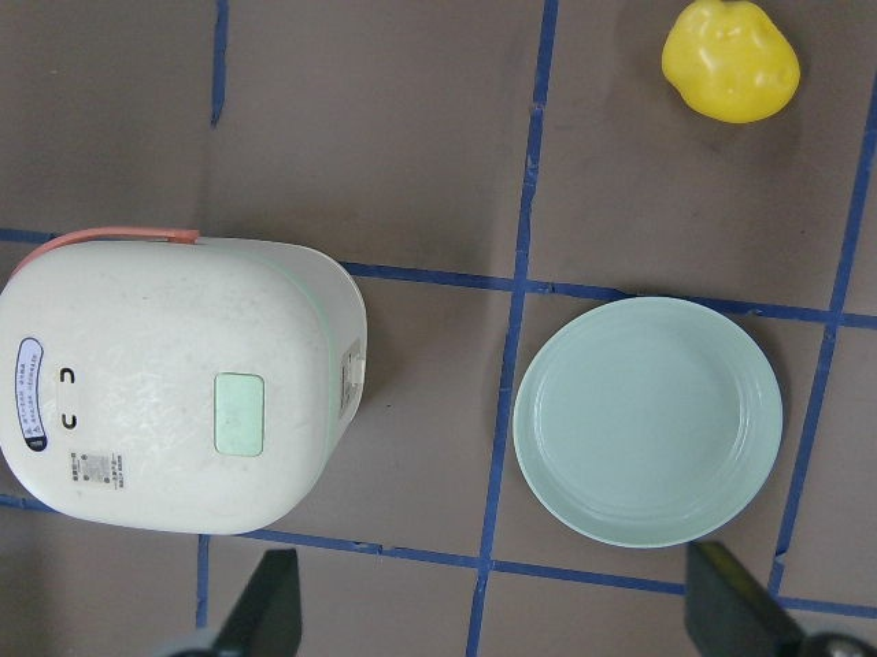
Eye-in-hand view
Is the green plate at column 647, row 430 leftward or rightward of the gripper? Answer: right
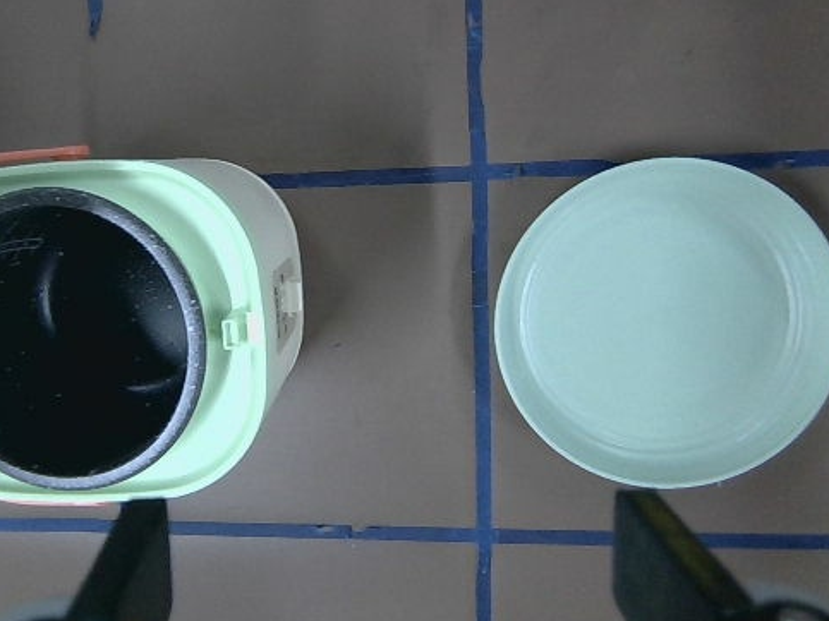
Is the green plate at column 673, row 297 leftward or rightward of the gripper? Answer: right
